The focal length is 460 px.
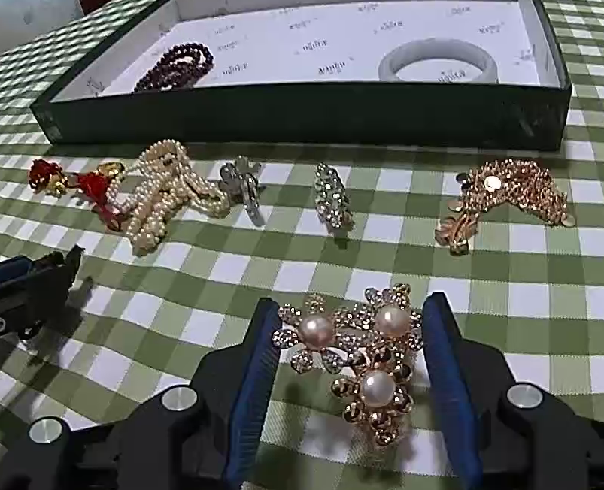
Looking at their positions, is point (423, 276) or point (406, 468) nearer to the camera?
point (406, 468)

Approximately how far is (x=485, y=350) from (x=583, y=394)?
0.191 feet

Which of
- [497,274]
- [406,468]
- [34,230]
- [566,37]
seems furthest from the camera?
[566,37]

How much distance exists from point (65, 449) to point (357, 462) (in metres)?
0.085

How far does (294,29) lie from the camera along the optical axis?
33.7 centimetres

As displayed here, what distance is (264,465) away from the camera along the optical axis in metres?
0.129

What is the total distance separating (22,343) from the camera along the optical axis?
0.594 feet

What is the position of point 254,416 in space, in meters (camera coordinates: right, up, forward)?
(-0.010, -0.035, 0.090)

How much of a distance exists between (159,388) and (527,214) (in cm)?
15.7

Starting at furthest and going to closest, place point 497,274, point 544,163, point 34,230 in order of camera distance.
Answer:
point 34,230, point 544,163, point 497,274

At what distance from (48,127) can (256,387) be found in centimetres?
27.7

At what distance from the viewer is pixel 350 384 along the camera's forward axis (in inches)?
4.65

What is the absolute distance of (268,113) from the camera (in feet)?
0.726

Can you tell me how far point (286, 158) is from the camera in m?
0.227

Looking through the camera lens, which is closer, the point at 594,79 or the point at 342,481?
the point at 342,481

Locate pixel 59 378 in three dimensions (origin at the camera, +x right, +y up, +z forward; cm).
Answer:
(-10.0, -5.6, 16.5)

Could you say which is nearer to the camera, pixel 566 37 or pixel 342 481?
pixel 342 481

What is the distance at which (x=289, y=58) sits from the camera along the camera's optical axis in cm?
30.1

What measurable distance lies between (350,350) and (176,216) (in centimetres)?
12.5

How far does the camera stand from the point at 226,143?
246mm

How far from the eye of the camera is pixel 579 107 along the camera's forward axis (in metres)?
0.208

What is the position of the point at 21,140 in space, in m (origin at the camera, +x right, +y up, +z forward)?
(-0.235, 0.079, 0.325)

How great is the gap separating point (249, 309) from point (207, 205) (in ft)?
0.200
